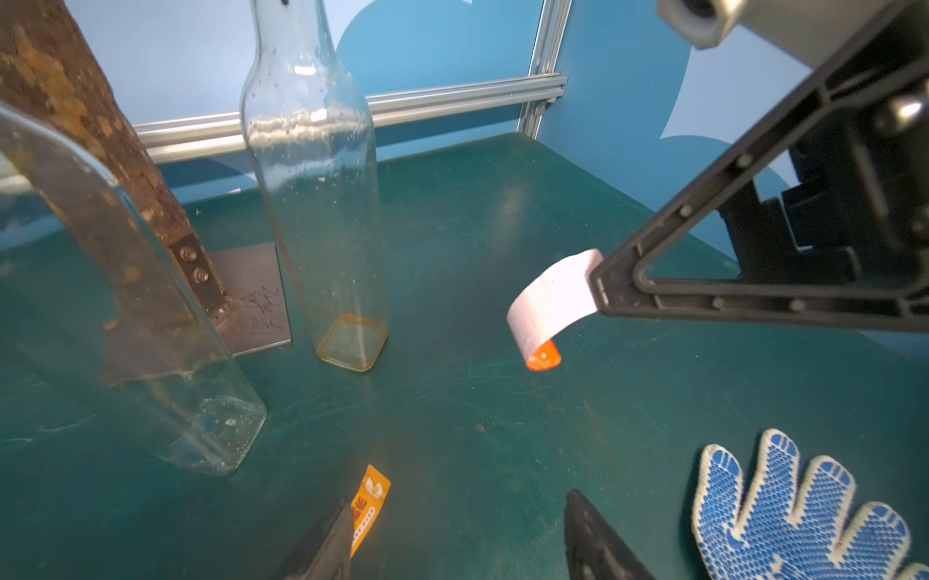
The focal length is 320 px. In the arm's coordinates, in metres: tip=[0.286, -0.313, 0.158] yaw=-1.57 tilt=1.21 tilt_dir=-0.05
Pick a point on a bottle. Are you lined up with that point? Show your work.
Bottle: at (307, 125)
Where the gripper would land if it went straight down: (429, 571)
Error right in the picture ≈ -0.075 m
Error up in the picture ≈ 0.135 m
Picture right, in the arm's axes = (cos(yaw), sin(yaw)) = (cos(-1.57), sin(-1.57)) = (0.001, -1.000)
Picture up, in the arm's axes = (-sin(yaw), cos(yaw)) = (1.000, 0.001)
Move = error right · picture right + error up · picture up = -0.075 · (0.001, -1.000) + 0.135 · (1.000, 0.001) = (0.135, 0.075) m
Goal = tip + move = (0.286, -0.313) + (0.135, 0.075) = (0.421, -0.238) m
Length of the move = √(0.135² + 0.075²) = 0.154 m
Lined up (within 0.02 m)? 0.154 ≥ 0.02, so no
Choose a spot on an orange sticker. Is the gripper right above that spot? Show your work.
Orange sticker: at (375, 484)
Where the gripper would land if it went straight down: (429, 571)
Error right in the picture ≈ -0.041 m
Error up in the picture ≈ 0.046 m
Picture right, in the arm's axes = (cos(yaw), sin(yaw)) = (cos(-1.57), sin(-1.57)) = (0.001, -1.000)
Picture up, in the arm's axes = (-sin(yaw), cos(yaw)) = (1.000, 0.001)
Move = error right · picture right + error up · picture up = -0.041 · (0.001, -1.000) + 0.046 · (1.000, 0.001) = (0.046, 0.041) m
Goal = tip + move = (0.286, -0.313) + (0.046, 0.041) = (0.332, -0.272) m
Length of the move = √(0.046² + 0.041²) = 0.062 m
Lined up (within 0.02 m)? 0.062 ≥ 0.02, so no
